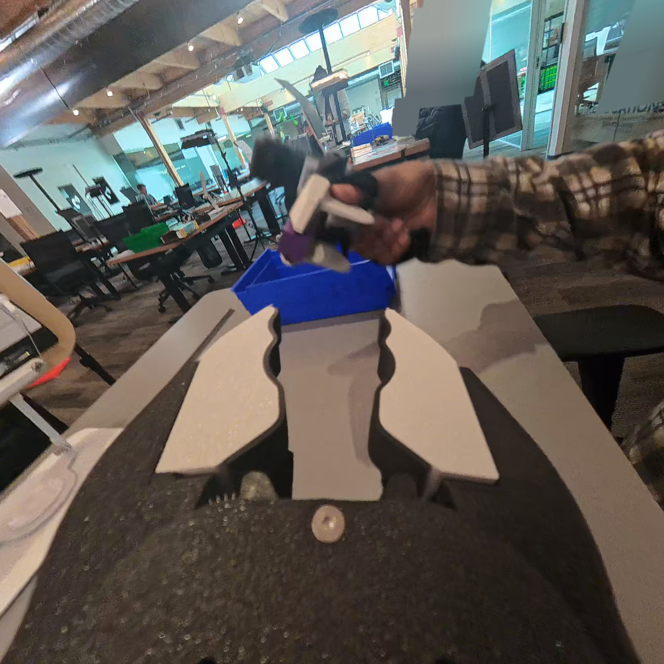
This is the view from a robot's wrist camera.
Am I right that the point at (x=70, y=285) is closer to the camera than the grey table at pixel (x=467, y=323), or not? Nope.
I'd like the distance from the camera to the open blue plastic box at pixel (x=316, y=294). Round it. 50 cm.
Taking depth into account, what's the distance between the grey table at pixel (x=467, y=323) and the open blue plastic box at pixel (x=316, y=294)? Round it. 25 cm.
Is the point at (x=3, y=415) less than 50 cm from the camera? Nope.
